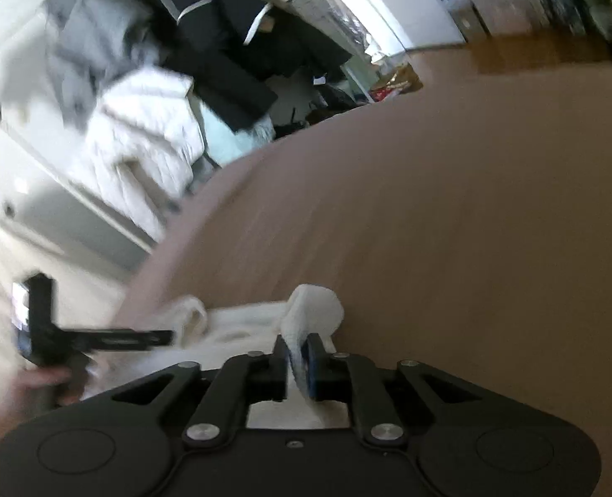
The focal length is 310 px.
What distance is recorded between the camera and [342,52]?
1.540 meters

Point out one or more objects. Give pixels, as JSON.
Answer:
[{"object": "garment", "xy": [236, 324]}]

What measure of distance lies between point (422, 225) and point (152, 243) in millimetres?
1138

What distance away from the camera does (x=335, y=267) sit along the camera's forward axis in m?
0.246

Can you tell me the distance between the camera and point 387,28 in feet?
8.545

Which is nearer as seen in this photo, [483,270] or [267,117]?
[483,270]

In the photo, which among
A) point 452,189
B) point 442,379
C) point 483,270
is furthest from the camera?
point 452,189

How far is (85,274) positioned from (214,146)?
67.4 cm

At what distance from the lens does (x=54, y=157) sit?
1033 millimetres

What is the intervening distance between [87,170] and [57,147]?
0.412 metres

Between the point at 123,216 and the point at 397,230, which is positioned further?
the point at 123,216

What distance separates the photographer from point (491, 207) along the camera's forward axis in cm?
18.6

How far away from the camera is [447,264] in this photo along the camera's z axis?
182mm

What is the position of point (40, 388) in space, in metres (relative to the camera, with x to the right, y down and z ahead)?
(-0.274, 0.139, 0.212)

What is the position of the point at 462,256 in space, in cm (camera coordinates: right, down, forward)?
(9.8, 0.4, 17.9)

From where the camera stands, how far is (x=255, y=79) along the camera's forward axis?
1.183 metres

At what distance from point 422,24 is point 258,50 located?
212.4 centimetres

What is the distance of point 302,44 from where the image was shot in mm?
1411
